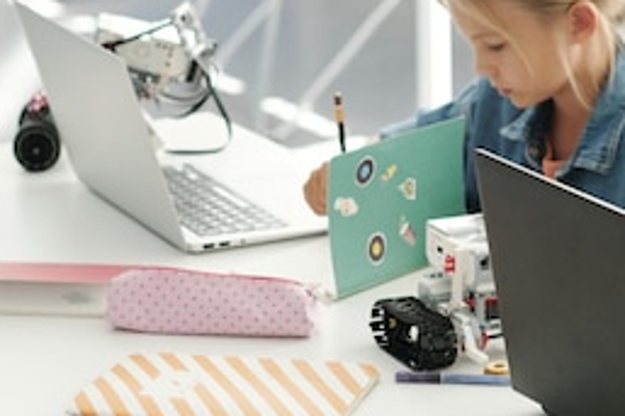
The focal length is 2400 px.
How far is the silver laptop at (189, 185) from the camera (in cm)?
268.4
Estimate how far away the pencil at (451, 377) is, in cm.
225.8
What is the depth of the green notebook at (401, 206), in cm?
250.6
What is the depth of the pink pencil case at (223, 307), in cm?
238.5
